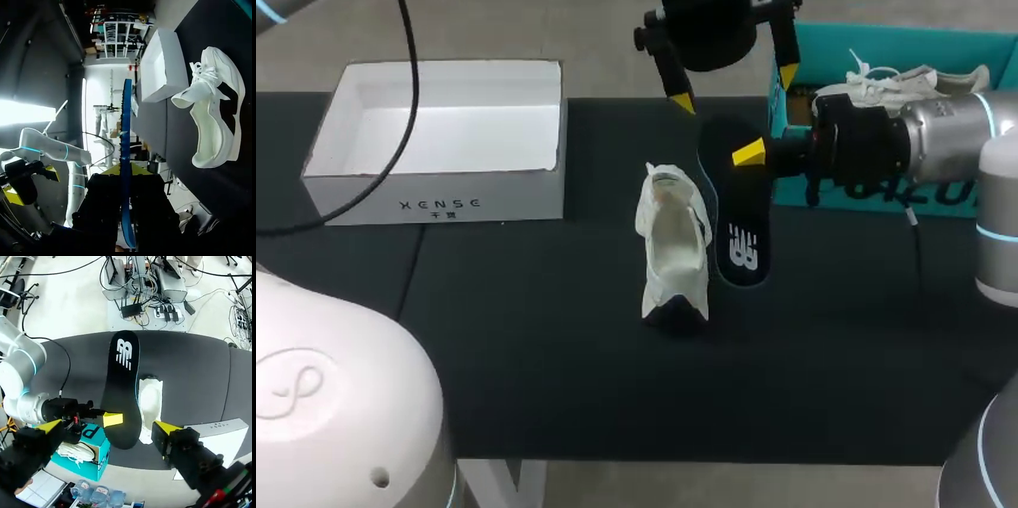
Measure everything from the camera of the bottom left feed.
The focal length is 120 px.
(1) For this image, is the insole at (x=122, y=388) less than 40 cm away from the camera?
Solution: Yes
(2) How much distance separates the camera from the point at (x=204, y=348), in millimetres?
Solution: 424 mm
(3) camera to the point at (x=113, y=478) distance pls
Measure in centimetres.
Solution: 150.4 cm
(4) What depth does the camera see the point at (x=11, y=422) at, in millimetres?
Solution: 1827 mm
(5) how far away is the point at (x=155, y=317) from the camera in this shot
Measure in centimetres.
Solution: 101.2 cm
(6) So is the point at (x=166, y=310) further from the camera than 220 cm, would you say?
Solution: No
